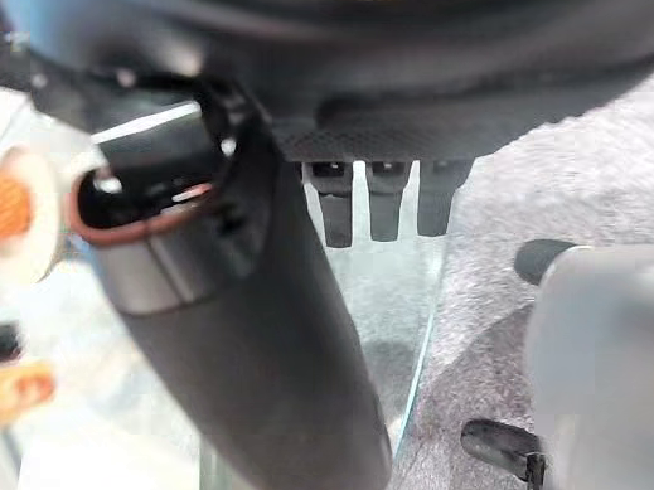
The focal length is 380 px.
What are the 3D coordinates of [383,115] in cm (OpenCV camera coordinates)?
(0.9, -2.1, 6.1)

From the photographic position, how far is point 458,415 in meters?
0.593

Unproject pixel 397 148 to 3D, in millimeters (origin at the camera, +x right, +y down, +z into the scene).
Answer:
(13, -18, 70)

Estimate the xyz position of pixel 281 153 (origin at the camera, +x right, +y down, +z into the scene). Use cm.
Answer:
(-0.8, -1.7, 7.1)

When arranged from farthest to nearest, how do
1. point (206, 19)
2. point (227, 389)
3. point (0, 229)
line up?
point (0, 229) > point (227, 389) > point (206, 19)

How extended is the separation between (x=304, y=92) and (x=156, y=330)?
45 mm

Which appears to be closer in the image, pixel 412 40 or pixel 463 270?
pixel 412 40

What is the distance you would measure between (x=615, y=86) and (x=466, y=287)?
1.912 ft

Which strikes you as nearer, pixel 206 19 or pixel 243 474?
pixel 206 19

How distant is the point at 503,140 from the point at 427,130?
0.014m

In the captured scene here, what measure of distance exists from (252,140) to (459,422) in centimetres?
65.0

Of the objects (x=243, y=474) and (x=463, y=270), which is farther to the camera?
(x=463, y=270)

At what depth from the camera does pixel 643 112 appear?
0.507 m

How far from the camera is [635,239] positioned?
1.651ft

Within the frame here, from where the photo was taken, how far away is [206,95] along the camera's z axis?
5.9 cm

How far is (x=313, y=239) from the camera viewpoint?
3.01 inches

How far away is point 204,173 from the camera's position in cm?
6.3

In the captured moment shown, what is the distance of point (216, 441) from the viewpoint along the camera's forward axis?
81 mm

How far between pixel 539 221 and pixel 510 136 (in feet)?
1.891

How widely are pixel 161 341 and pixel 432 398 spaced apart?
2.069 ft

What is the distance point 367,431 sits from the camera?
3.82 inches

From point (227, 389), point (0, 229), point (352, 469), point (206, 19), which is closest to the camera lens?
point (206, 19)

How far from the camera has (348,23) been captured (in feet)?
0.154
